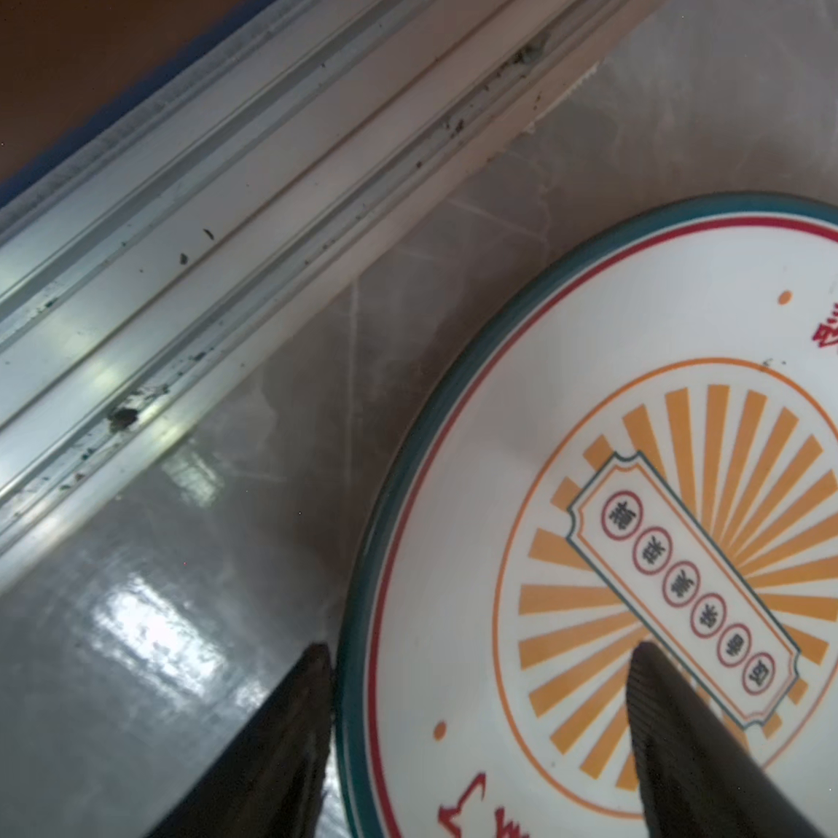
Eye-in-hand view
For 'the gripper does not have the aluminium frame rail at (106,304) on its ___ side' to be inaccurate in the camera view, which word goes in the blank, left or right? left
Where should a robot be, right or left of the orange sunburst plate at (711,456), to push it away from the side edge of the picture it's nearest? right
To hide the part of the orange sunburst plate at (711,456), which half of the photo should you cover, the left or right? right
